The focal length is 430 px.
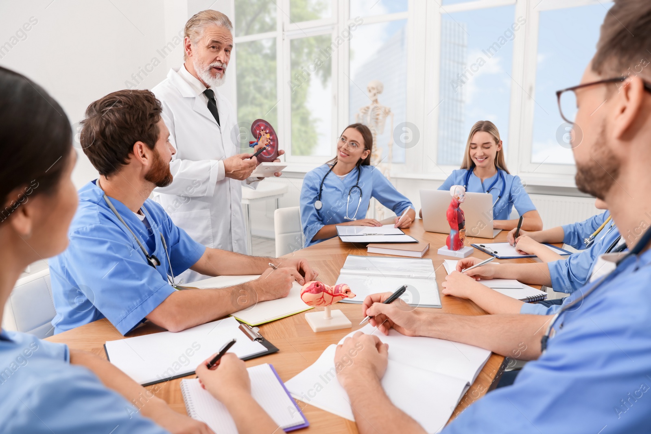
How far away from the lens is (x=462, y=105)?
4.41 meters

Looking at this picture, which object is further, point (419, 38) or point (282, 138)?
point (282, 138)

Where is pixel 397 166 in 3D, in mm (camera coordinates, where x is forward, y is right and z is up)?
(4805, 814, 564)

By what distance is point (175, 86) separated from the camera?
96.5 inches

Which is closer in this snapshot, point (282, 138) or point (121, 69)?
point (121, 69)

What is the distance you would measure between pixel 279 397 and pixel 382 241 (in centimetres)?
134

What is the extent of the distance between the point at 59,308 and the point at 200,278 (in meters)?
0.87

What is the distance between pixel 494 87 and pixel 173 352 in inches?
162

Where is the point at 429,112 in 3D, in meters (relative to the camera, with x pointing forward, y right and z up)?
(4.54, 1.11, 1.11)

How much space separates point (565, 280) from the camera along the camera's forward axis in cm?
167

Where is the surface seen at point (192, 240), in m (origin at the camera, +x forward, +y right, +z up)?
(1.82, -0.57, -0.10)

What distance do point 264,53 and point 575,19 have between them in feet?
11.4

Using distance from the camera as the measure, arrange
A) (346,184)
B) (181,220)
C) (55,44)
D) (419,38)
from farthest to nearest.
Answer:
(419,38) → (55,44) → (346,184) → (181,220)

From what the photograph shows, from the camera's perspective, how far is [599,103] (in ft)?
2.18

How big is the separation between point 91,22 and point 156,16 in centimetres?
91

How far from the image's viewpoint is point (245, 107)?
18.9 feet

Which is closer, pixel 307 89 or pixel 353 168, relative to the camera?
pixel 353 168

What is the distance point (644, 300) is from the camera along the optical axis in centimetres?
55

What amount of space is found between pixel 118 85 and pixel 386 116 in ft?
9.15

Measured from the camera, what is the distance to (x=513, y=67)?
4094mm

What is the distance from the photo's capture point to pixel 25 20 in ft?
11.4

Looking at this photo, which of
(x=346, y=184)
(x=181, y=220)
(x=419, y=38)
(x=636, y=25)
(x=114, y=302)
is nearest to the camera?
(x=636, y=25)

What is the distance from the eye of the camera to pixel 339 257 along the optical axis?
1.96m
